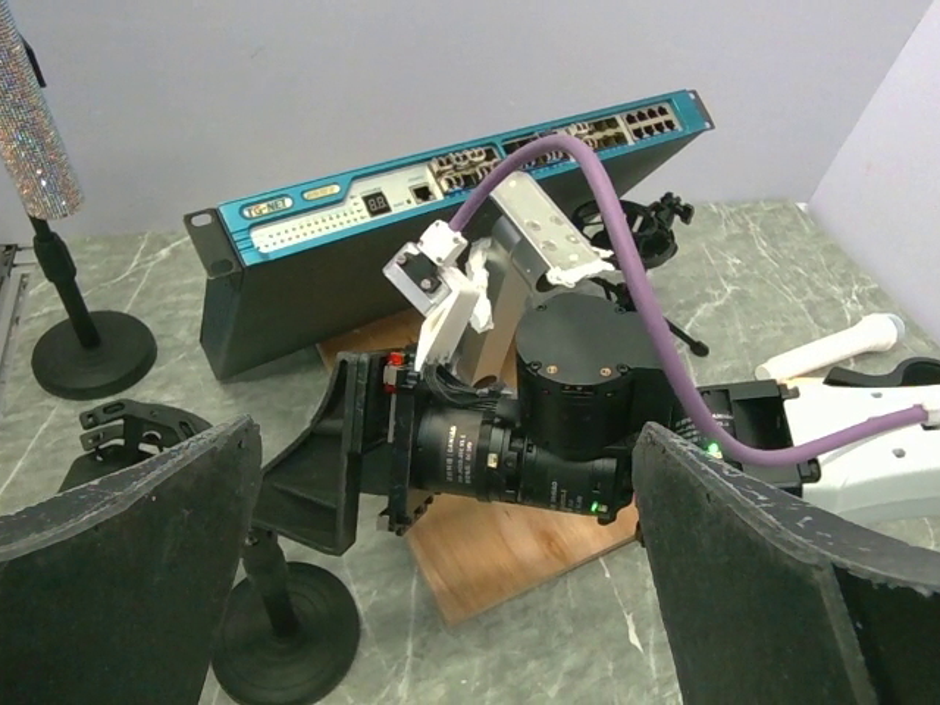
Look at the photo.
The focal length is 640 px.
Would the glittery microphone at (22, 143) be left of centre in a horizontally flipped copy of this image?
Answer: no
Would a small move of the gripper to the camera's right take it farther from the glittery microphone?
Answer: yes
